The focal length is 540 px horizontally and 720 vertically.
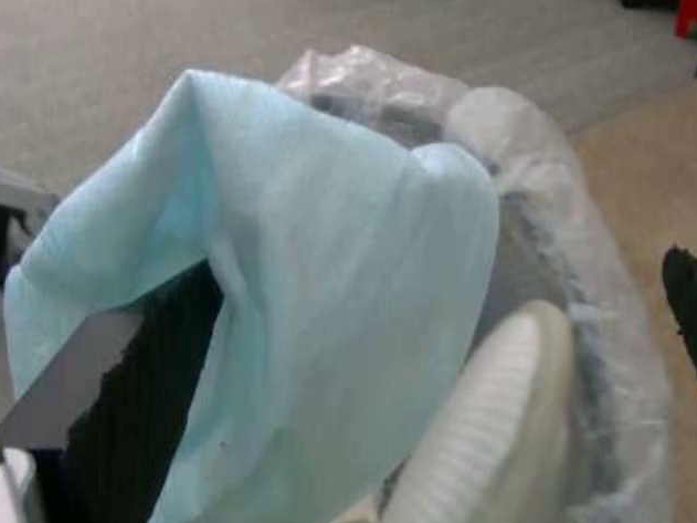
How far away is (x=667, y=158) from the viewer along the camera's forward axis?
0.83 m

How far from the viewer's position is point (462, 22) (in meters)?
1.35

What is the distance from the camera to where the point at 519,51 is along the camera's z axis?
1.19 metres

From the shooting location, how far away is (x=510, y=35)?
1.27m

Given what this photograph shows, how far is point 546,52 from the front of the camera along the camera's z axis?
3.876 feet

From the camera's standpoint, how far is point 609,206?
0.75 meters

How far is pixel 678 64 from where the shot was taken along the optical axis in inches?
42.81

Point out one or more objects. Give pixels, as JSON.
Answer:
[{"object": "blue mask", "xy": [316, 317]}]

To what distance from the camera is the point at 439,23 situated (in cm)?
135.3
